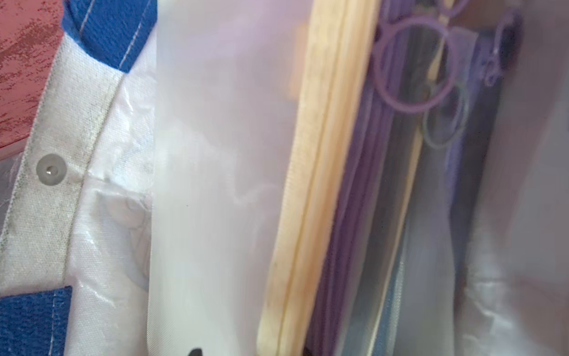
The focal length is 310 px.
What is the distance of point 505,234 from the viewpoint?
0.118 meters

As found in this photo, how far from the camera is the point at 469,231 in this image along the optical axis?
0.436 ft

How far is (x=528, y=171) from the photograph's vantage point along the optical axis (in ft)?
0.381

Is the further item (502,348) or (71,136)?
(71,136)

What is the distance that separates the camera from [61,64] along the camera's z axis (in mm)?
125

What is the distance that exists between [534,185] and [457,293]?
46 mm

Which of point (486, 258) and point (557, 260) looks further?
point (486, 258)

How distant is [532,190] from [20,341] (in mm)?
204

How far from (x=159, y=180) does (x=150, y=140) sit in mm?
22

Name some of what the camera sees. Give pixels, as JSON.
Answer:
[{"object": "pencil pouch", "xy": [226, 164]}]

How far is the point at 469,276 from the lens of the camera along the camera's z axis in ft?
0.417

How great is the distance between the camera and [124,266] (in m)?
0.161

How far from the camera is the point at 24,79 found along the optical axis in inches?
13.50

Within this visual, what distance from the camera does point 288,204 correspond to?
0.281ft

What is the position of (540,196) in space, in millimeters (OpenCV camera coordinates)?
(80, 6, 110)

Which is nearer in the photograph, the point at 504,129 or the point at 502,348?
the point at 502,348

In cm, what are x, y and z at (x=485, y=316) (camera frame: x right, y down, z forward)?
(7.0, 4.6, 11.7)

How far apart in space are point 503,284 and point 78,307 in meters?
0.180
